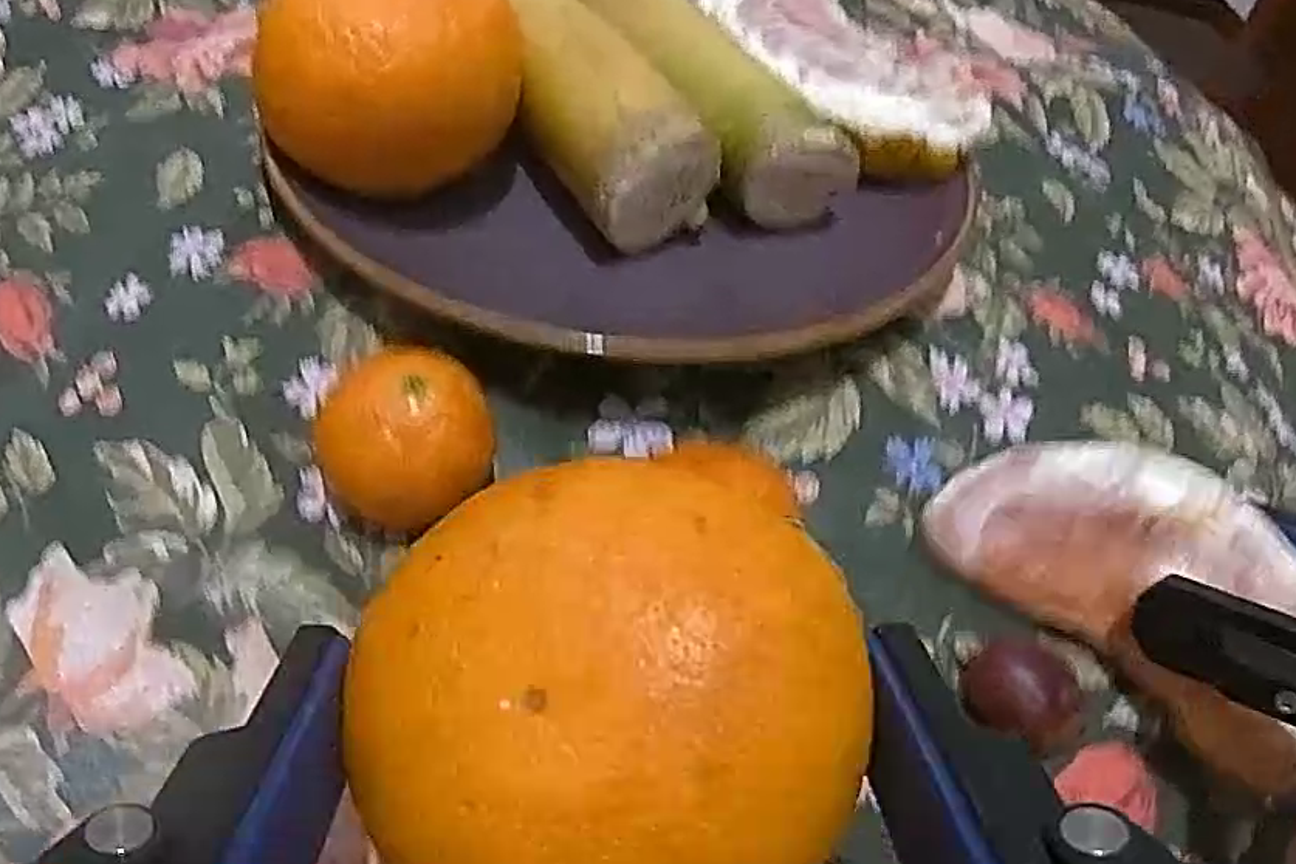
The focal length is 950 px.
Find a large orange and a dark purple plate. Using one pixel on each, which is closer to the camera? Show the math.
Large orange: at (604, 689), depth ≈ 9.0 cm
Dark purple plate: at (500, 256), depth ≈ 22.2 cm
Comparison: 9.0 < 22.2
Closer to the camera: large orange
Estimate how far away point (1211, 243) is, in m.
0.31
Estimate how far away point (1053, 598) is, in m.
0.18
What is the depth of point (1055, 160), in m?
0.29
